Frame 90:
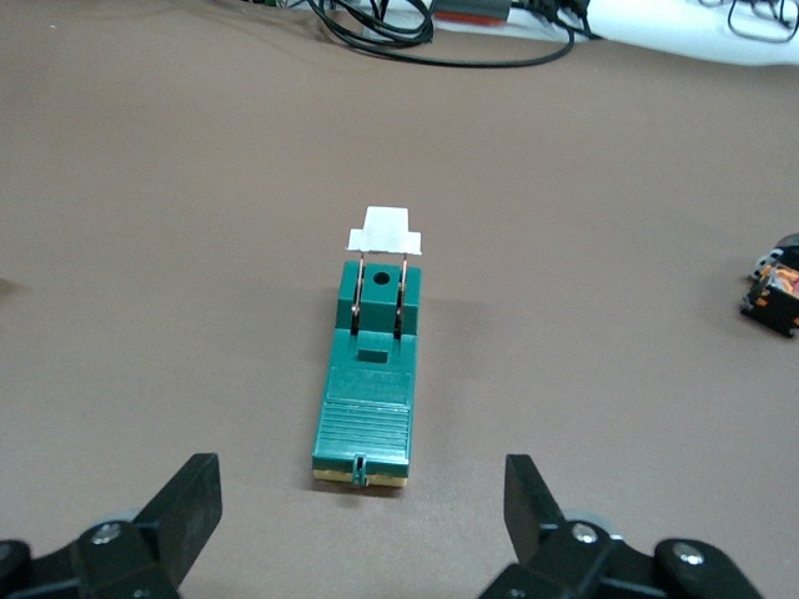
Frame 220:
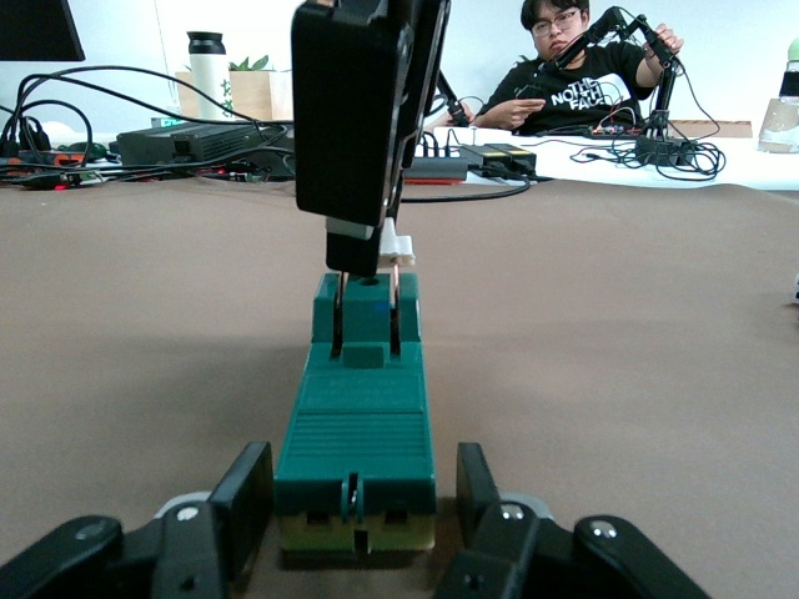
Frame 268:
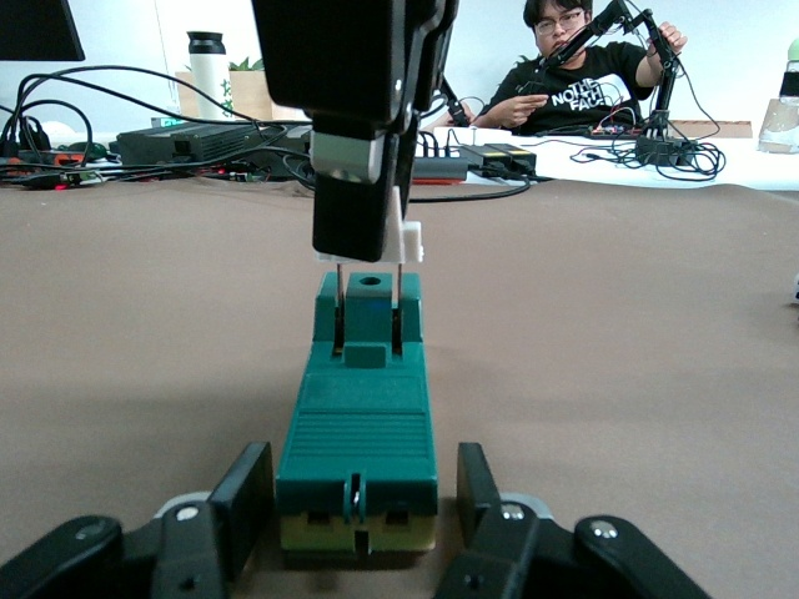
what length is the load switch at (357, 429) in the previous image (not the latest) About 0.100 metres.
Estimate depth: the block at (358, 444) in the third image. About 0.137 metres.
